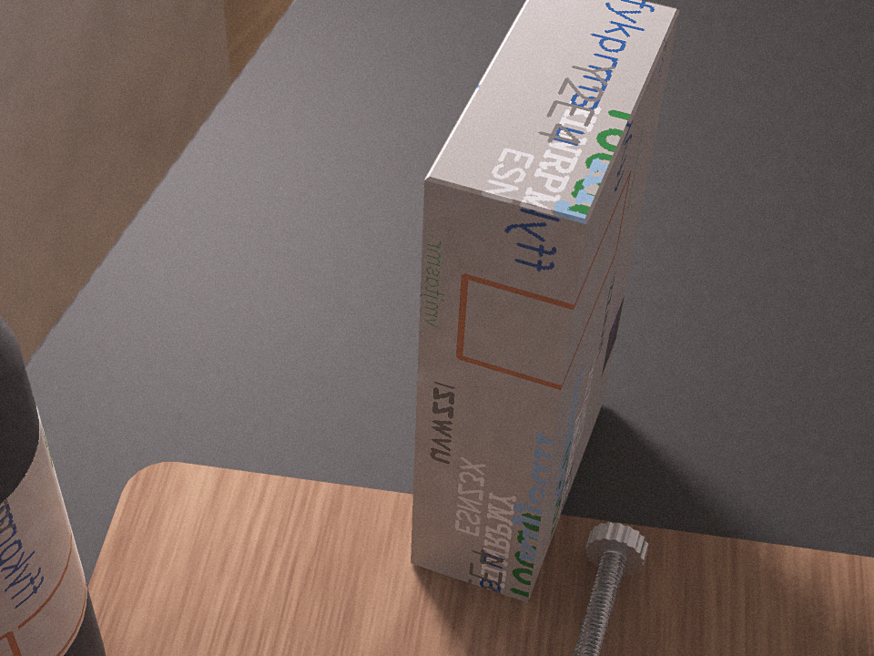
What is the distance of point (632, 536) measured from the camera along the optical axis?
439 millimetres

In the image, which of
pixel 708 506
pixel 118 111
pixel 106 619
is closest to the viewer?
pixel 106 619

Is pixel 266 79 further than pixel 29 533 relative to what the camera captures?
Yes

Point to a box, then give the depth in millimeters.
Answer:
(529, 280), 339 millimeters

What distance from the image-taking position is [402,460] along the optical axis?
0.481 meters

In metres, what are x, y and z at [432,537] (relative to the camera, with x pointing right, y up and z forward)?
(-0.001, -0.065, 0.434)

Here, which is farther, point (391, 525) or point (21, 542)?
point (391, 525)

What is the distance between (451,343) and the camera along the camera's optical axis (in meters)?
0.366

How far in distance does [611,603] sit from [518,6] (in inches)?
13.14

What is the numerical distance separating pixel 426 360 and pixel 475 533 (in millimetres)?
75

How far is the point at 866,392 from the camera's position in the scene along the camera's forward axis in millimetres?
509

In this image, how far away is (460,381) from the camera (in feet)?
1.233

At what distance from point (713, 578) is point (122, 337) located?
229 millimetres

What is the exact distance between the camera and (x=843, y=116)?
0.616m

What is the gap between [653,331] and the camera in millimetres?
526

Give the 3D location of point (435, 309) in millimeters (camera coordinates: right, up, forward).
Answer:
(0, 5, 359)

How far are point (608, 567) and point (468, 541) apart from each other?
1.80 inches

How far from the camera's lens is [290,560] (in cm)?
45.0
